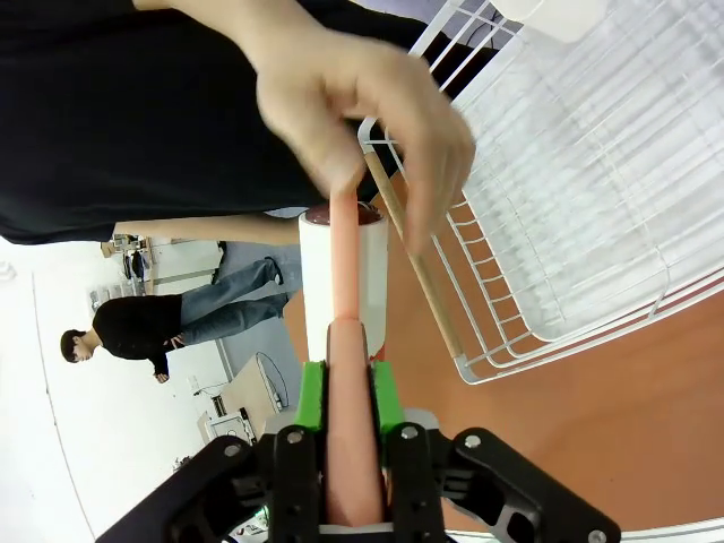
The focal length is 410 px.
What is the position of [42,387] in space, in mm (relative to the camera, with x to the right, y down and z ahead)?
(-3246, 1091, 3136)

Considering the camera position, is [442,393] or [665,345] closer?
[665,345]

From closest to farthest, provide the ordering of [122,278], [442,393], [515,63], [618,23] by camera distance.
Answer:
[618,23]
[515,63]
[442,393]
[122,278]

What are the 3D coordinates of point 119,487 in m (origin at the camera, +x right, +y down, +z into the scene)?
(-2.397, 2.039, 3.159)

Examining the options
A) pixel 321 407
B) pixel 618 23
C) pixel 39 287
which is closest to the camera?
pixel 321 407

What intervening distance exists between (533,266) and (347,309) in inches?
13.75

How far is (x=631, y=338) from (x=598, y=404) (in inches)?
3.55

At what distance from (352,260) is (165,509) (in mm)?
124

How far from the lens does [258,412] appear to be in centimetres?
200.1

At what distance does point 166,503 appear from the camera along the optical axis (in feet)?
0.26

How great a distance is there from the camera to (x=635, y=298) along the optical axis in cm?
35.2

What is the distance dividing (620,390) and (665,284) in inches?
5.10

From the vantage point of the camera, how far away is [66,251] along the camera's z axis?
155.43 inches

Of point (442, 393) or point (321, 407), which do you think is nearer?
point (321, 407)

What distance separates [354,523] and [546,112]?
44.0cm

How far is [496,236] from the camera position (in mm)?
493

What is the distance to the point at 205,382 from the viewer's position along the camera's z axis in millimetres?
4275

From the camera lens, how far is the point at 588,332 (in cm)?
39.8

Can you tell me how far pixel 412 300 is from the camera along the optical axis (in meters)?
0.65

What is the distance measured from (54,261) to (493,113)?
501.1 centimetres

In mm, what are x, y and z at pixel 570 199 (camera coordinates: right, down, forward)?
(222, -86, 395)

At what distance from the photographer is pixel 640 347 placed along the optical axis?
35.0 cm

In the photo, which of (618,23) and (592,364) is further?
(592,364)
